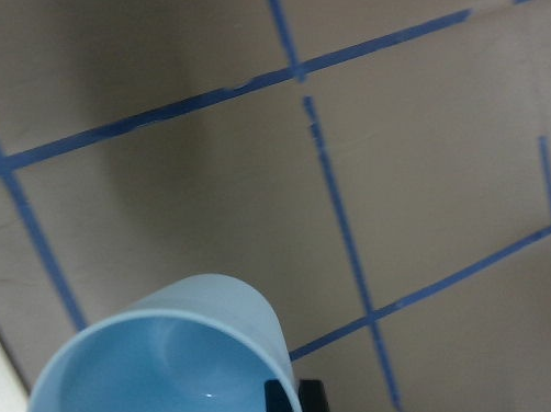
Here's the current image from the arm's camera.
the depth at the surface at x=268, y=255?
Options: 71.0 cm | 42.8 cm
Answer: 42.8 cm
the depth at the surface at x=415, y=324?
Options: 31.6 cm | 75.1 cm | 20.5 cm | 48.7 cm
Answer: 48.7 cm
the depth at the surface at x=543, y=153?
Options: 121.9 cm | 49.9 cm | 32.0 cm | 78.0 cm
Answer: 49.9 cm
